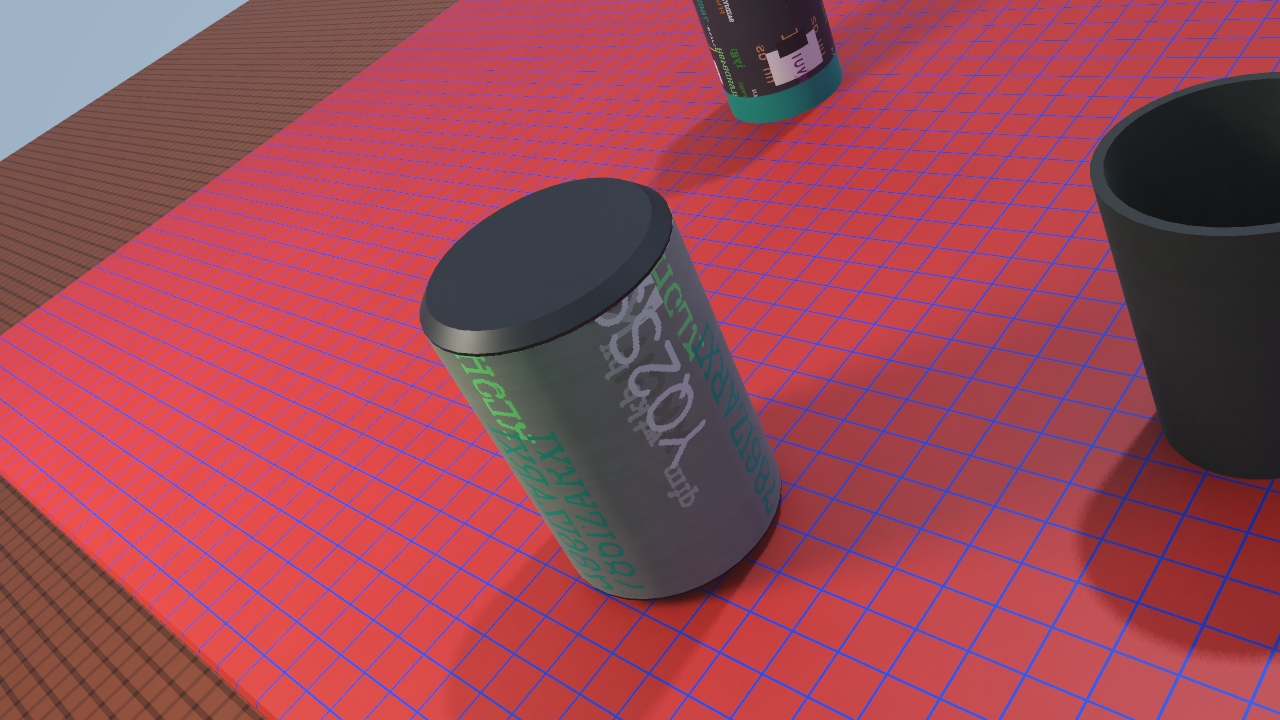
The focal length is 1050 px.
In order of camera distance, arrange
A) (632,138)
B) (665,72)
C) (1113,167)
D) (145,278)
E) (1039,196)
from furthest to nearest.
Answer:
(145,278), (665,72), (632,138), (1039,196), (1113,167)

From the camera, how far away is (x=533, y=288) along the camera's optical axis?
266 millimetres

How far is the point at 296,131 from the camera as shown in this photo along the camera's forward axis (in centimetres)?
79.3

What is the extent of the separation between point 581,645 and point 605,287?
12.2cm

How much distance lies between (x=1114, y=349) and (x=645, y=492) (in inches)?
6.20

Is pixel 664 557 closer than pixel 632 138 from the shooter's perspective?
Yes

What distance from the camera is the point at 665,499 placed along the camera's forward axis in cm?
29.0

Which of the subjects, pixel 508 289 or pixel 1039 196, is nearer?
pixel 508 289

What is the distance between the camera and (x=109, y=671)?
1456 millimetres

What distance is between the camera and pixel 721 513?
302mm

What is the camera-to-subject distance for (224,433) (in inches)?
19.41

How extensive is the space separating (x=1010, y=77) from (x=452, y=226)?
11.45 inches

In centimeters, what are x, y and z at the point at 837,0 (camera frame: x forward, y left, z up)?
(60.6, -11.4, 20.8)

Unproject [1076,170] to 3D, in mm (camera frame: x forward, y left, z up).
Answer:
(404, -168, 73)

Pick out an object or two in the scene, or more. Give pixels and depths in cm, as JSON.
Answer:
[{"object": "can", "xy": [607, 385], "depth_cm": 26.5}]

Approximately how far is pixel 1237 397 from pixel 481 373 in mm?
186

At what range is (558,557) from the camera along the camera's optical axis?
0.350 metres

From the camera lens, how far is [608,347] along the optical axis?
25.9 cm
